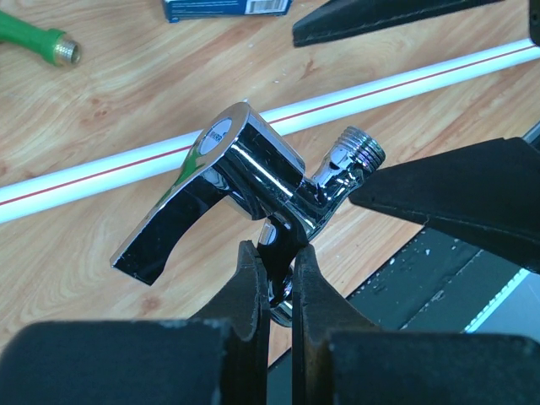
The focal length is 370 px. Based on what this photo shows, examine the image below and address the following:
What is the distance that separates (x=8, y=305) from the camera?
291 millimetres

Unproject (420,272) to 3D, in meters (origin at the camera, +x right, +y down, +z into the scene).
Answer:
(0.160, 0.075, 0.379)

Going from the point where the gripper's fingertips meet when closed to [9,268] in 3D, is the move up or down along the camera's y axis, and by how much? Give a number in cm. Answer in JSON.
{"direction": "down", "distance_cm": 3.3}

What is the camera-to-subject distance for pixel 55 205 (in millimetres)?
287

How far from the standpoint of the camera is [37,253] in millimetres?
297

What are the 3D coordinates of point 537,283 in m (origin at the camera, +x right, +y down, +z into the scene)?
(0.320, 0.097, 0.416)

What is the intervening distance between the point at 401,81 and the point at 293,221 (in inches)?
11.04

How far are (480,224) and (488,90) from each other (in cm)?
36.7

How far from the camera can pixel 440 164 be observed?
0.490 ft

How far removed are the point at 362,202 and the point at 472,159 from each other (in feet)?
0.155

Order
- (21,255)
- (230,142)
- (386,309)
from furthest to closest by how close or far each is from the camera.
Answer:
1. (386,309)
2. (21,255)
3. (230,142)

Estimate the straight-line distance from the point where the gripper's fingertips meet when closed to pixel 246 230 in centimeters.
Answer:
19.2

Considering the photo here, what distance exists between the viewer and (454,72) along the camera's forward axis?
0.366 meters

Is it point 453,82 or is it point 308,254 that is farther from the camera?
point 453,82

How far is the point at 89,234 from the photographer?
0.307 meters

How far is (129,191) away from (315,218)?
0.227m

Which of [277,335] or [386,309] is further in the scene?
[386,309]

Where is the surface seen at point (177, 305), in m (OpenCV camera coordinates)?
(-0.081, 0.090, 0.323)

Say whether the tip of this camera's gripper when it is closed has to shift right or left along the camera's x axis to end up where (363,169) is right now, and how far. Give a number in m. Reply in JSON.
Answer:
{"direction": "right", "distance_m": 0.030}

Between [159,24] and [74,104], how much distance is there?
100 mm

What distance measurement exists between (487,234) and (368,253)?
0.826 ft

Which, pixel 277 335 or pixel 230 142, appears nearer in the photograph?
pixel 277 335

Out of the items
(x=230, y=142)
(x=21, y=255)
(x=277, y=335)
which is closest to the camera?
(x=277, y=335)

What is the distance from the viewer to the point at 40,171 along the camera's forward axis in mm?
299

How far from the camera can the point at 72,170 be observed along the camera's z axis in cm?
28.7

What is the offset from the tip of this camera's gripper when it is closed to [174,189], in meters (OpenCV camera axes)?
(-0.036, -0.023, -0.031)

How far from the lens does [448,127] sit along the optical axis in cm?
39.5
